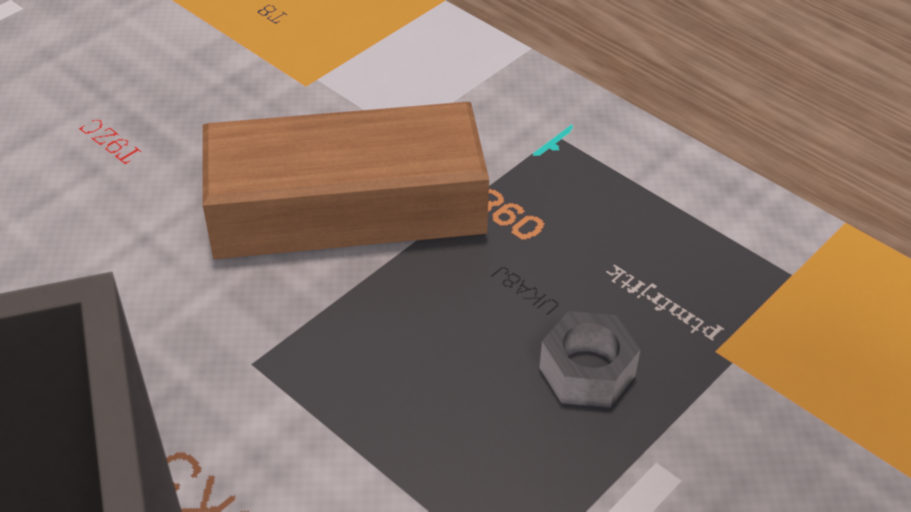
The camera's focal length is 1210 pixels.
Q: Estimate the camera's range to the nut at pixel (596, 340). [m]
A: 0.236 meters
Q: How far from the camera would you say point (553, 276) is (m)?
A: 0.252 meters
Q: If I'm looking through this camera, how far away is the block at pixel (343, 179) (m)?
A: 0.245 meters
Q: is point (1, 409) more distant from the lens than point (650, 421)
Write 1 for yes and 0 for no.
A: 0
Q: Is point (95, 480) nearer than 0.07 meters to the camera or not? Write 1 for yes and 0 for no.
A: 0
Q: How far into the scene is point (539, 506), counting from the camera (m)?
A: 0.215 meters
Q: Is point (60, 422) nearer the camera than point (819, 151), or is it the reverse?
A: point (60, 422)
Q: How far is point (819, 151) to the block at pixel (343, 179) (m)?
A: 1.541 meters
